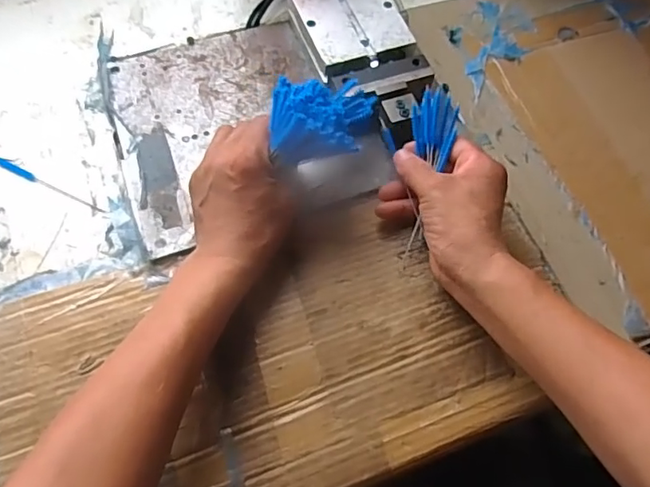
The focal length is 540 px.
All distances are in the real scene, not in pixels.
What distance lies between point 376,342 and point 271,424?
10.1 centimetres

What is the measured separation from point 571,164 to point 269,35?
0.334m

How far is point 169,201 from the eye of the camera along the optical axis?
470 millimetres

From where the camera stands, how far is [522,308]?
1.197ft

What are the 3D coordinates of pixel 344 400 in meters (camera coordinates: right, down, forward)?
(0.015, 0.118, 0.416)

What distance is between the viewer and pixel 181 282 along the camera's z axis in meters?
0.392

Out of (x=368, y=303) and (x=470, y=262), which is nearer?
(x=470, y=262)

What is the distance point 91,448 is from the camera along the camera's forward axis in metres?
0.288

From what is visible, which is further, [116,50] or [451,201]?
[116,50]

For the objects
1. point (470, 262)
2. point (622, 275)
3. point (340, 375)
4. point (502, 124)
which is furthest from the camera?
point (502, 124)

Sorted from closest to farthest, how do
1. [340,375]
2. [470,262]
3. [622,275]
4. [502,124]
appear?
1. [470,262]
2. [340,375]
3. [622,275]
4. [502,124]

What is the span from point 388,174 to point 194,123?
19.1 cm

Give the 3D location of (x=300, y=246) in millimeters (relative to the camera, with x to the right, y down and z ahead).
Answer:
(-21, 2, 463)

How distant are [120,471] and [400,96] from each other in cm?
36.5

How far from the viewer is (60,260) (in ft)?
1.494

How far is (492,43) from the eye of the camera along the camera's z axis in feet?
1.884

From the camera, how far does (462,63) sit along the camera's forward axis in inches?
21.91

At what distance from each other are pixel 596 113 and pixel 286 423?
1.389 ft

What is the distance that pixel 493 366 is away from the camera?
43.4 cm

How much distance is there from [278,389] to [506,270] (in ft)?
0.622

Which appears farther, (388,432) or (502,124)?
(502,124)

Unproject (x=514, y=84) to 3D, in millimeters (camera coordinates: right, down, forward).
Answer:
(197, -166, 551)

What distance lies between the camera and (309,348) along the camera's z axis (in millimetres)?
430
